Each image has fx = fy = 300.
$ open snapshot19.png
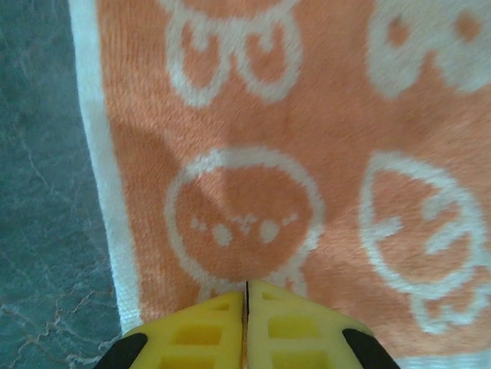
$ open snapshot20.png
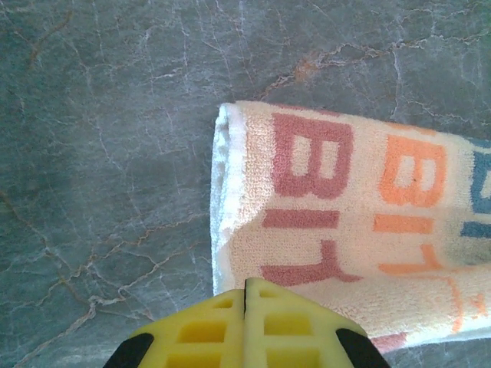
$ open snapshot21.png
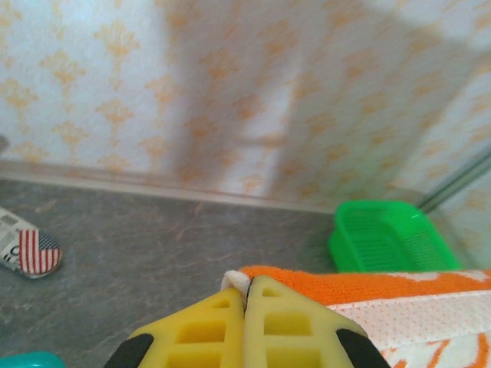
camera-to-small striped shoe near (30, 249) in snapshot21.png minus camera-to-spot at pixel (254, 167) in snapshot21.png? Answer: -0.197 m
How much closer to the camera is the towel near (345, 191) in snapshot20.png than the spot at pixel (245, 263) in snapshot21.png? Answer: 0.438 m
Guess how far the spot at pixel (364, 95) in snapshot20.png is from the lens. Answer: 0.171 m
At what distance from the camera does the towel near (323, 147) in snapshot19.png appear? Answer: 0.097 m
